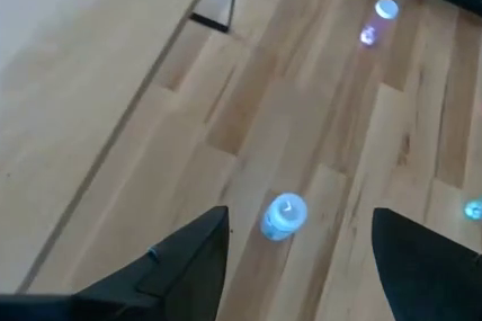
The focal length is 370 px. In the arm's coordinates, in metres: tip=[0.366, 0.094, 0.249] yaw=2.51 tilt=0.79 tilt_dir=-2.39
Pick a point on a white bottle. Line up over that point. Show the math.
White bottle: pixel (285, 215)
Going straight down, the gripper lands at: (234, 294)
Offset right in the picture: about 0.037 m
Offset up in the picture: about 0.062 m
Picture right, in the arm's axes = (cos(yaw), sin(yaw)) = (cos(2.51), sin(2.51)) = (-0.807, 0.590)
Picture up, in the arm's axes = (-sin(yaw), cos(yaw)) = (-0.590, -0.807)
Move = offset right * picture right + offset up * picture up = 0.037 * (-0.807, 0.590) + 0.062 * (-0.590, -0.807) = (-0.066, -0.028) m
Goal = tip + move = (0.366, 0.094) + (-0.066, -0.028) = (0.300, 0.066) m
Length of the move = sqrt((-0.066)^2 + (-0.028)^2) = 0.072 m
Lined up already (within 0.02 m)? 0.072 >= 0.02, so no
